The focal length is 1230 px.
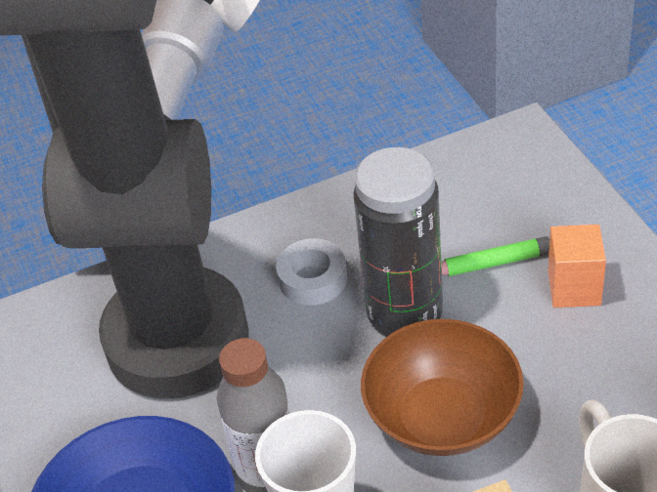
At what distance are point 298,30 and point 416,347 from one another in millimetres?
1636

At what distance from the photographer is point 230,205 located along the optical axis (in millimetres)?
2147

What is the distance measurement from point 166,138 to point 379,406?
9.90 inches

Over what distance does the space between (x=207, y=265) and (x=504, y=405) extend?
0.955 ft

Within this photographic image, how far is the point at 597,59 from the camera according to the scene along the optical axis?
2.216 m

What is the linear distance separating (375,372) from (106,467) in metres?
0.208

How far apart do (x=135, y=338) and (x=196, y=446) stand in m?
0.104

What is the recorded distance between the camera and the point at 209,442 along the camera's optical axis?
887 mm

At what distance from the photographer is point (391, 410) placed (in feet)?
2.970

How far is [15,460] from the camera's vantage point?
3.014ft

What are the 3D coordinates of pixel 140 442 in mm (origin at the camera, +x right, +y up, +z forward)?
(-138, -144, 903)

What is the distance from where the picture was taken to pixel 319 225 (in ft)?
3.468

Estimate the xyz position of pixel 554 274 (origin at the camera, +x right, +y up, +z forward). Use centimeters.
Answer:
(17.4, -2.2, 94.2)

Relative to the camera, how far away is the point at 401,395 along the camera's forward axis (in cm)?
91.8

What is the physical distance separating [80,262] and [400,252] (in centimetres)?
129.0

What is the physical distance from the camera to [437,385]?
92.4 centimetres

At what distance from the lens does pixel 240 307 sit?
3.139 feet

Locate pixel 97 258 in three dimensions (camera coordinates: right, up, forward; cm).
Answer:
(-39.0, -2.1, 208.9)
